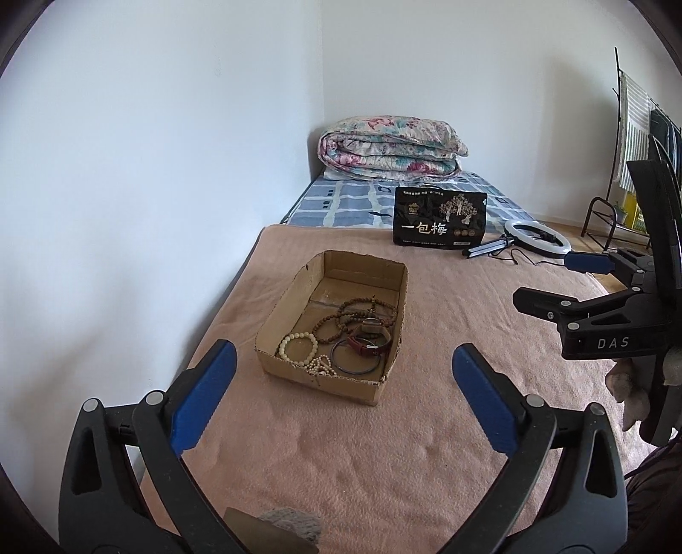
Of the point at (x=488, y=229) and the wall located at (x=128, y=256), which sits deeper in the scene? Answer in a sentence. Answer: In terms of distance to the camera, between the point at (x=488, y=229) and the wall located at (x=128, y=256) the larger belongs to the point at (x=488, y=229).
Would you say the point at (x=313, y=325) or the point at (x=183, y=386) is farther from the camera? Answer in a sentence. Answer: Of the two, the point at (x=313, y=325) and the point at (x=183, y=386), the farther is the point at (x=313, y=325).
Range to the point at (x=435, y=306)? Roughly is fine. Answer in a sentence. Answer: From where the picture was taken, the point at (x=435, y=306) is about 46 centimetres away.
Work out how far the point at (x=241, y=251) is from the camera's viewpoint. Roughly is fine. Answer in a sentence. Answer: Along the camera's viewing axis, the point at (x=241, y=251) is 58 centimetres out.
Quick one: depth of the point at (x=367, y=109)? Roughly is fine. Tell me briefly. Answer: The camera depth at the point at (x=367, y=109) is 144 centimetres.
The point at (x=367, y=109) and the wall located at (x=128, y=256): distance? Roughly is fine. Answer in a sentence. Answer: distance from the point at (x=367, y=109) to the wall located at (x=128, y=256) is roughly 161 centimetres
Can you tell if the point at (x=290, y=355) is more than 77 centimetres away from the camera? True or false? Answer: False.
